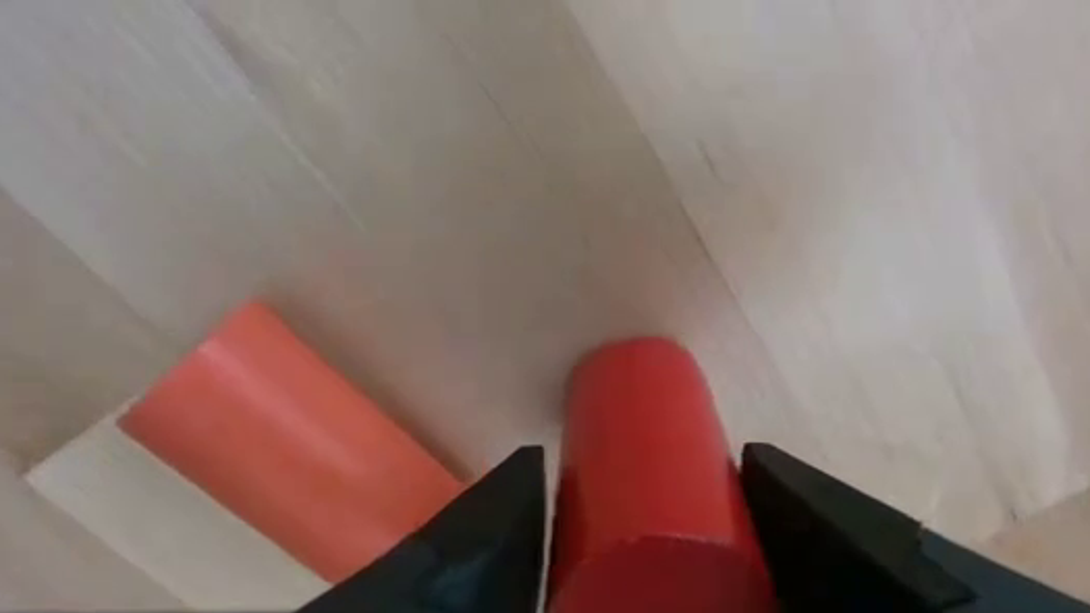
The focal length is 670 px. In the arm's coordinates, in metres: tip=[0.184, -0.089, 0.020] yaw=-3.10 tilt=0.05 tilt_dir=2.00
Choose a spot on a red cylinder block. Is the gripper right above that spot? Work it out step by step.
Red cylinder block: at (655, 518)
Going straight down, the gripper lands at: (642, 489)
Gap right in the image ~ -0.002 m
Gap up in the image ~ 0.011 m (measured parallel to the ground, though from here the point appears below the landing spot)
Image right, in the arm's axes = (cos(yaw), sin(yaw)) = (cos(-3.10), sin(-3.10)) = (-0.999, -0.042)
Image up, in the arm's axes = (-sin(yaw), cos(yaw)) = (0.042, -0.999)
Move = gap right * image right + gap up * image up = -0.002 * (-0.999, -0.042) + 0.011 * (0.042, -0.999) = (0.002, -0.011) m
Target = tip + move = (0.184, -0.089) + (0.002, -0.011) = (0.186, -0.100) m
Length of the move = sqrt(0.002**2 + (-0.011)**2) = 0.011 m
Lined up (within 0.02 m)? 0.011 < 0.02, so yes
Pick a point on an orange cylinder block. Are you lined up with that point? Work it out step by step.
Orange cylinder block: at (287, 449)
Going straight down, the gripper lands at: (642, 489)
Gap right in the image ~ -0.058 m
Gap up in the image ~ 0.005 m
Image right, in the arm's axes = (cos(yaw), sin(yaw)) = (cos(-3.10), sin(-3.10)) = (-0.999, -0.042)
Image up, in the arm's axes = (-sin(yaw), cos(yaw)) = (0.042, -0.999)
Move = gap right * image right + gap up * image up = -0.058 * (-0.999, -0.042) + 0.005 * (0.042, -0.999) = (0.058, -0.003) m
Target = tip + move = (0.184, -0.089) + (0.058, -0.003) = (0.242, -0.092) m
Length of the move = sqrt(0.058**2 + (-0.003)**2) = 0.058 m
Lined up (within 0.02 m)? 0.058 >= 0.02, so no
